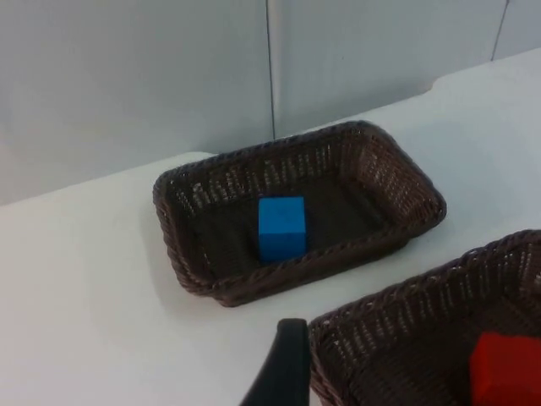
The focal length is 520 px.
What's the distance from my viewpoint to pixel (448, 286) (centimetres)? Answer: approx. 50.1 cm
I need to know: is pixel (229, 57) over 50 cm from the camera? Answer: yes
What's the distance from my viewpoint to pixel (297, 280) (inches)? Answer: approx. 21.5 in
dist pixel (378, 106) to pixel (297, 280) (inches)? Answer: approx. 16.2 in
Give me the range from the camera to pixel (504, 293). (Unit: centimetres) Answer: approx. 53.4 cm
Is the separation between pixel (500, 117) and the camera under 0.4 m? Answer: no
